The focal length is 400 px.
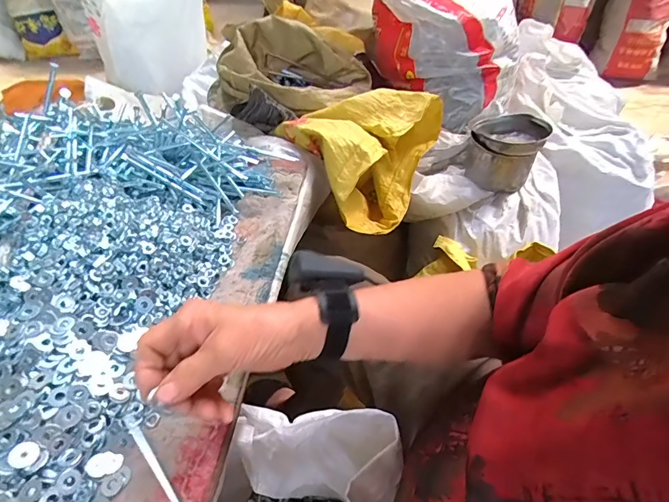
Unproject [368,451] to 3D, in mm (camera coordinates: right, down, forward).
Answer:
(37, 222, 444)

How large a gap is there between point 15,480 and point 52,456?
1.12 inches

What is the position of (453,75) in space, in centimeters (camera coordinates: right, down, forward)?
(26.0, -38.2, 87.3)

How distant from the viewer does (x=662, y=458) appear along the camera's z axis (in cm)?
17.9

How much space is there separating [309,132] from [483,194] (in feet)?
1.323

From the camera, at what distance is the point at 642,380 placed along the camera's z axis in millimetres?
212

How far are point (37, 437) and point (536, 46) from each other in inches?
59.20

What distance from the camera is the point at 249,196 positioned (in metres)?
0.580

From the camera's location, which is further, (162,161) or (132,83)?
(132,83)

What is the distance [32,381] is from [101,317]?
0.272 feet

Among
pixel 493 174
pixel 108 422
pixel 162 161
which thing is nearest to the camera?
pixel 108 422

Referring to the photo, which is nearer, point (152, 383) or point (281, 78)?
point (152, 383)

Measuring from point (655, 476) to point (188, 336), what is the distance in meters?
0.294

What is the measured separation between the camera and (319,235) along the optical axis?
2.837 ft

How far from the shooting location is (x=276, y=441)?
0.417 metres

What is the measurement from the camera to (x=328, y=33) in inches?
37.20

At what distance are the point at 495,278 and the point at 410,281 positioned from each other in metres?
0.076

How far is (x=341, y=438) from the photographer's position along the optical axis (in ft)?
1.428

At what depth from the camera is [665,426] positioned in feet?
0.586

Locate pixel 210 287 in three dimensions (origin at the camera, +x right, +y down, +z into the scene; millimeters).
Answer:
(-151, 44, 488)

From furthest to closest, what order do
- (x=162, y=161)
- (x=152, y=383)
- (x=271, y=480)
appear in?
(x=162, y=161), (x=271, y=480), (x=152, y=383)

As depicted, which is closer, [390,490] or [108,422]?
[108,422]

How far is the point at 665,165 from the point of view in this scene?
147.4 centimetres
